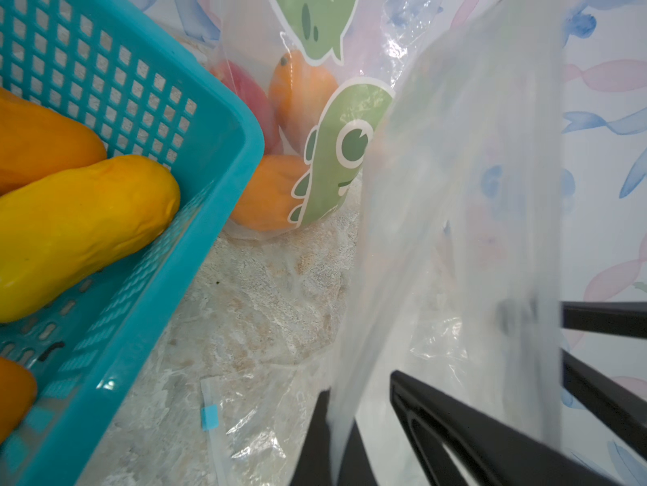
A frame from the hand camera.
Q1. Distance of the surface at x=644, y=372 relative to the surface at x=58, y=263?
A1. Around 27.9 inches.

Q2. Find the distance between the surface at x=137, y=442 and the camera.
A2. Around 6.7 inches.

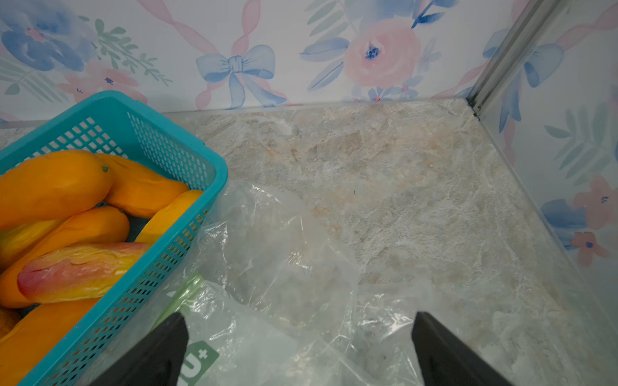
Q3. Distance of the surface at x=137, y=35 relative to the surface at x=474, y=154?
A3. Around 24.8 inches.

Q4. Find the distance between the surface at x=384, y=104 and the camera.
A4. Around 20.9 inches.

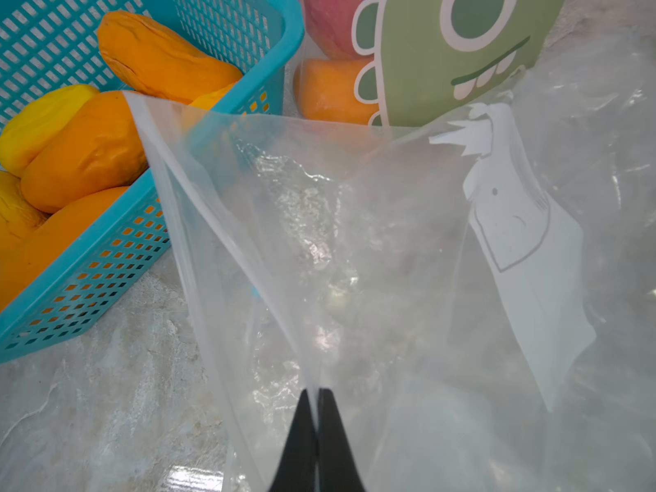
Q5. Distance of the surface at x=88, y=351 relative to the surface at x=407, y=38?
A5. Around 14.5 inches.

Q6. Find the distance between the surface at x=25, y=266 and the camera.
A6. Around 8.1 inches.

